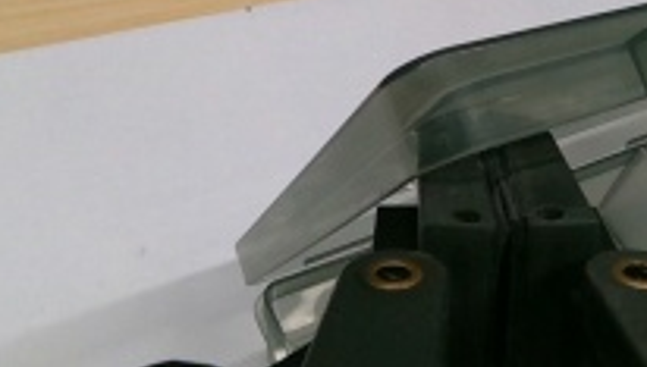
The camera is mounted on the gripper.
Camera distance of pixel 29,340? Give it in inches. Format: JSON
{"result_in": 8.8}
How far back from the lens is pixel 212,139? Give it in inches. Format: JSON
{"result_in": 10.9}
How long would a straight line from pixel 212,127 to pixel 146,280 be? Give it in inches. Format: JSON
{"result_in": 2.8}
